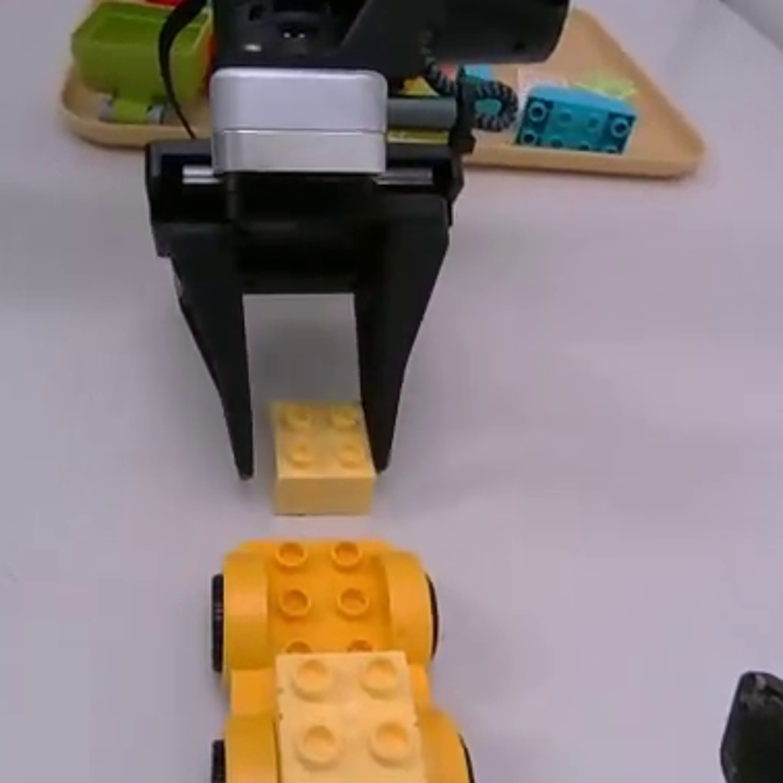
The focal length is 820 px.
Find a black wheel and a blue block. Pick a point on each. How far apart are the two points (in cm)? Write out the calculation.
Black wheel: at (220, 746), depth ≈ 18.8 cm
Blue block: at (564, 117), depth ≈ 45.9 cm
Difference in the image plane ≈ 29.7 cm
Depth difference = 45.9 - 18.8 = 27.1 cm
Straight-line distance = √(difference in the image plane² + depth difference²) = √(29.7² + 27.1²) = 40.2 cm
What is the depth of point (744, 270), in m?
0.41
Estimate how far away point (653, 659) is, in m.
0.25
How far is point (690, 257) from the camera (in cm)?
41.7
